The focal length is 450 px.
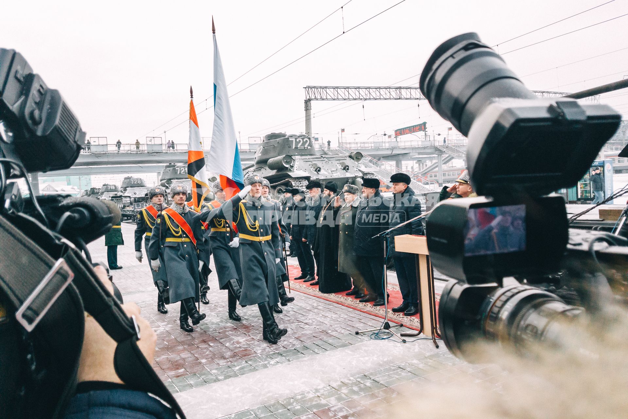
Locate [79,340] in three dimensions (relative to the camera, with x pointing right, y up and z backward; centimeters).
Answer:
(-53, -30, -101)

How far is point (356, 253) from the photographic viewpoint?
7020 millimetres

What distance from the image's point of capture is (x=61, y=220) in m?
1.15

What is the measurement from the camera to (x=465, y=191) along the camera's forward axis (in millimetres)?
6090

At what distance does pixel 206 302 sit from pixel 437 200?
5.26m

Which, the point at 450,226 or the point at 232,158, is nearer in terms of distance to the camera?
the point at 450,226

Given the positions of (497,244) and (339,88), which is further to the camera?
(339,88)

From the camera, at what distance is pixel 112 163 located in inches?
1578

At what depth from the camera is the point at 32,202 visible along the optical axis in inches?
45.5

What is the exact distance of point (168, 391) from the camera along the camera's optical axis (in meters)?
1.13

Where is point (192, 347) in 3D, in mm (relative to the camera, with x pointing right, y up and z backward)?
(-1386, -1580, -5094)

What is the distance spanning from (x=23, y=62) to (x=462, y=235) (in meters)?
1.14

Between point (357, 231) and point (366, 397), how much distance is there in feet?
12.2

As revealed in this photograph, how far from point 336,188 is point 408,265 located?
3054mm

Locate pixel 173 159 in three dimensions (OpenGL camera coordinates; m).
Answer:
(-12.89, 4.56, -40.97)

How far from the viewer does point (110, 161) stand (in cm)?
3906

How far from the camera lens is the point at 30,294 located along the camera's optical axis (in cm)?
86

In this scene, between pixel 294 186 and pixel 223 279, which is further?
pixel 294 186

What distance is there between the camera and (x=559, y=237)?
108cm

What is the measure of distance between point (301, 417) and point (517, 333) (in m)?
2.57

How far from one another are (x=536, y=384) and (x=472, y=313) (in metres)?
0.35

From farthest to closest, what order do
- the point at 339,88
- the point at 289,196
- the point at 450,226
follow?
the point at 339,88
the point at 289,196
the point at 450,226

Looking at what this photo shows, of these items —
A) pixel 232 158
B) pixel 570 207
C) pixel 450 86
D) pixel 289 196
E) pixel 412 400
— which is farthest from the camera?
pixel 570 207
